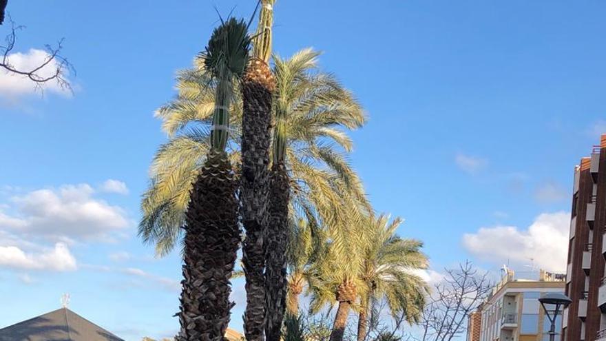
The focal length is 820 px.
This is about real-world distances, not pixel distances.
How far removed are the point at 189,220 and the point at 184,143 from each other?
8397 mm

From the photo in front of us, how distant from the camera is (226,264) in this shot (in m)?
13.6

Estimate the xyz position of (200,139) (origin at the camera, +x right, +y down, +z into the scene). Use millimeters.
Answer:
(-2773, -835, 22016)

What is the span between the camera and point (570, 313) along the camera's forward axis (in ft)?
153

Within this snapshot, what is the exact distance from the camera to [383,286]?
34.4 metres

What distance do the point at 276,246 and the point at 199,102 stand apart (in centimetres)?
567

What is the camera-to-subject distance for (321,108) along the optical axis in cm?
2198

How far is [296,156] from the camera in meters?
21.9

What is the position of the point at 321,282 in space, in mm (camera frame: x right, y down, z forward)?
(766, 4712, 34312)

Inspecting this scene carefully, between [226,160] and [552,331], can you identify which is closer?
[226,160]

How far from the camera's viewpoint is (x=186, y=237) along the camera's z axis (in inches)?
535

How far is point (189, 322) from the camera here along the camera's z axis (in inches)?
523

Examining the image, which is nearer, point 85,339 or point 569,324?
point 85,339

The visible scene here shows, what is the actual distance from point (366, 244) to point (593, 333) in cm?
2519

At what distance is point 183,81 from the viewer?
2339 centimetres

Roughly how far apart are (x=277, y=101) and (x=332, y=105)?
193 centimetres

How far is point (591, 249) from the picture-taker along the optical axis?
45156 mm

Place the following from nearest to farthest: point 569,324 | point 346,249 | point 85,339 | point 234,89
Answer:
point 234,89 < point 346,249 < point 85,339 < point 569,324

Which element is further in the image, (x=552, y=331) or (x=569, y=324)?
(x=569, y=324)

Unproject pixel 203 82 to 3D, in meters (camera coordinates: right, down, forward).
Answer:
(-2.60, -2.30, 21.33)

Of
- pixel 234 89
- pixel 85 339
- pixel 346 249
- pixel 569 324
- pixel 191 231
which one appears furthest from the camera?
pixel 569 324

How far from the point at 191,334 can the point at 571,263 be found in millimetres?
38783

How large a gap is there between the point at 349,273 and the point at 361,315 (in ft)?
23.5
